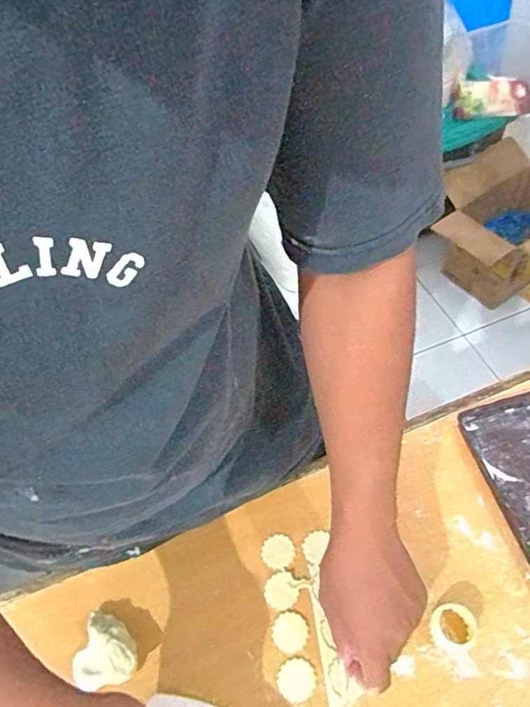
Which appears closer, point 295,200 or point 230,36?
point 230,36

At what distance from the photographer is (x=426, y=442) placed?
2.012 feet

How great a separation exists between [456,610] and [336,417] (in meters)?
0.25

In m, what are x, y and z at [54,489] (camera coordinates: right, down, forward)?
(-0.120, 0.078, 0.296)

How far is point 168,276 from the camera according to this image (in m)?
0.22

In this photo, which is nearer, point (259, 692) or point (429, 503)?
point (259, 692)

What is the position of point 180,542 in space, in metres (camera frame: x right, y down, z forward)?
(-0.091, 0.204, 0.562)

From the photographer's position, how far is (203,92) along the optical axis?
17.4 cm

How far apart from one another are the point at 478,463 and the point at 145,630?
1.294 feet

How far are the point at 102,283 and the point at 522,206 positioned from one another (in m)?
1.82

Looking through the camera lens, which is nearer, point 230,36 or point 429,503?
point 230,36

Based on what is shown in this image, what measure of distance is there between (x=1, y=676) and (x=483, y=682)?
40.4 centimetres

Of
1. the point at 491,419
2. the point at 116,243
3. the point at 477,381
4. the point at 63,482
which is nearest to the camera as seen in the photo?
the point at 116,243

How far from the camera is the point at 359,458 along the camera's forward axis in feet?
1.31

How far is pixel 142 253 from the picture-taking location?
0.20 meters

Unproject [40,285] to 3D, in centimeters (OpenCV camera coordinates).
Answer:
(-8.5, -2.6, 19.7)

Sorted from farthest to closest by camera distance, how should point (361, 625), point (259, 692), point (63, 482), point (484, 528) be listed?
point (484, 528) > point (259, 692) > point (361, 625) > point (63, 482)

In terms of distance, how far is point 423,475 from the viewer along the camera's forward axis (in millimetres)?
591

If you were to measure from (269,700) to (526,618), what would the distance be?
256 mm

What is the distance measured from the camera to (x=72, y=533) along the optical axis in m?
0.36

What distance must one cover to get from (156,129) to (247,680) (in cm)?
49.4

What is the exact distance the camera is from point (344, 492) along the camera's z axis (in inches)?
16.64

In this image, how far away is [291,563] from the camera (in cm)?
53.9
